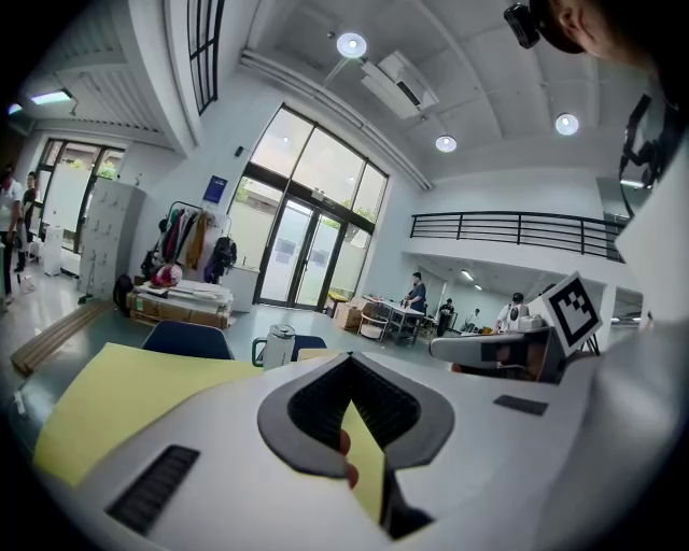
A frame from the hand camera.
Estimate, in the real 3D scene, the distance from the surface at column 361, row 237 to the surface at column 436, row 201. [feet] Number only.
=> 8.9
Estimate the camera's range to the surface at column 211, row 262. [feet] Number only.
=> 6.9
Which of these is closer to the viewer: the surface at column 421, row 253 or the surface at column 285, row 163?
=> surface at column 285, row 163
Let me know the depth of the surface at column 291, row 173. [feet] Number only.
=> 10.1
